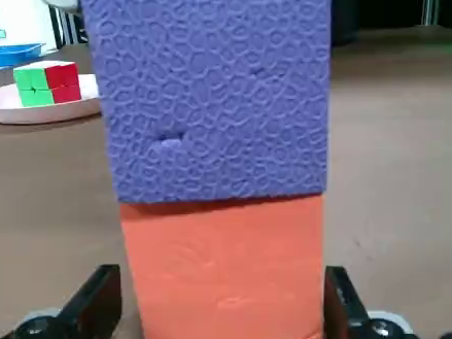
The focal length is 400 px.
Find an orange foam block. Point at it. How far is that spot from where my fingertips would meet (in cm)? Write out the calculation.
Where the fingertips would meet: pixel (224, 275), depth: about 15.6 cm
Orange foam block: pixel (222, 275), depth: about 12.8 cm
Ahead = object depth - fingertip depth = 12.8 - 15.6 = -2.8 cm
Right of the fingertips: about 0.1 cm
Down from the fingertips: about -0.9 cm
Straight-line distance = sqrt(ahead^2 + right^2 + down^2) = sqrt((-2.8)^2 + 0.1^2 + (-0.9)^2) = 2.9 cm
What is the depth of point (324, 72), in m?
0.11
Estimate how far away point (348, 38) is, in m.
0.23
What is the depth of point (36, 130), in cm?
41.1
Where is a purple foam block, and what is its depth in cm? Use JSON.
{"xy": [214, 78], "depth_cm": 10.7}
